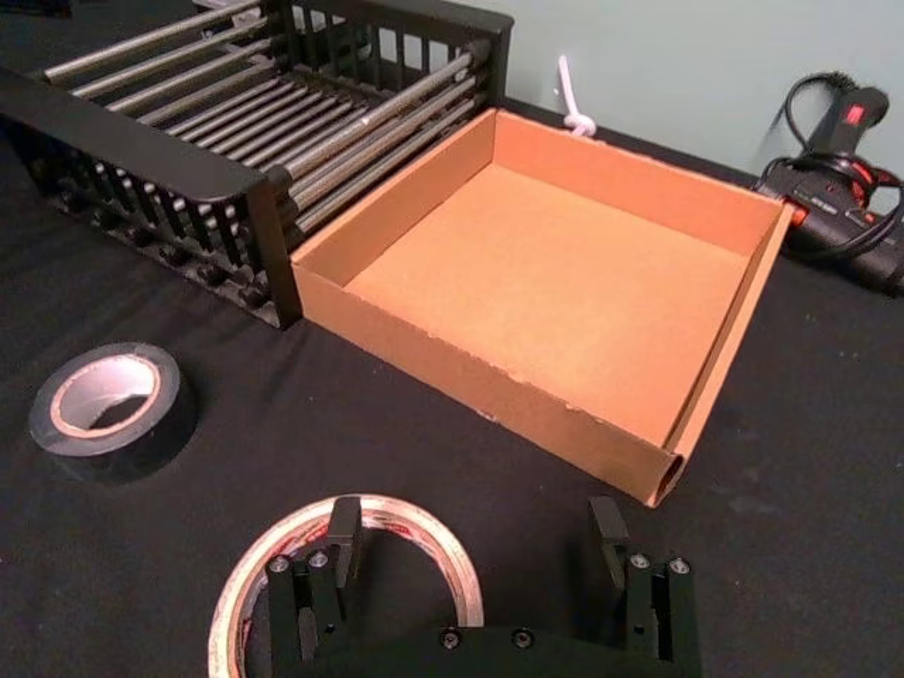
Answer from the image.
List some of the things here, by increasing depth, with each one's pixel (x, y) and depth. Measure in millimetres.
copper tape roll: [230, 622], 187 mm
black tape roll: [116, 413], 256 mm
brown cardboard box: [593, 301], 309 mm
black heat gun: [831, 187], 321 mm
black dish rack: [212, 144], 400 mm
white plastic hook: [577, 122], 433 mm

